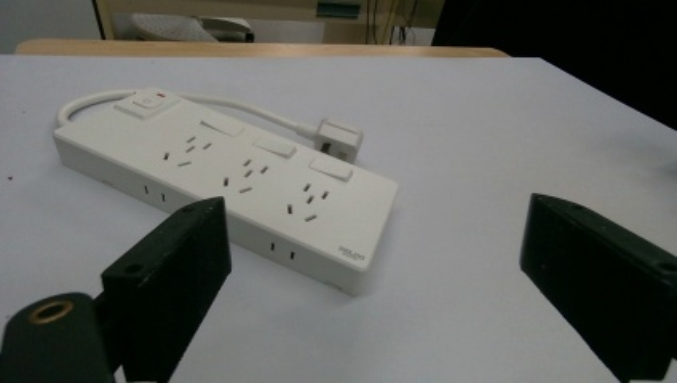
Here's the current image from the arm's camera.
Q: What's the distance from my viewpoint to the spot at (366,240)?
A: 20.3 cm
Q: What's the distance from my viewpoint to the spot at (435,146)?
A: 34.5 cm
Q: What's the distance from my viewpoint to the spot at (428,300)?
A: 20.8 cm
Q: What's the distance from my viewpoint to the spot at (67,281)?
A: 17.3 cm
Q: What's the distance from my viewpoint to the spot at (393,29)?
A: 169.2 cm
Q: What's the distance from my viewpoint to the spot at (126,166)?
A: 20.9 cm
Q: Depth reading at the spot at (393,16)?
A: 163.3 cm
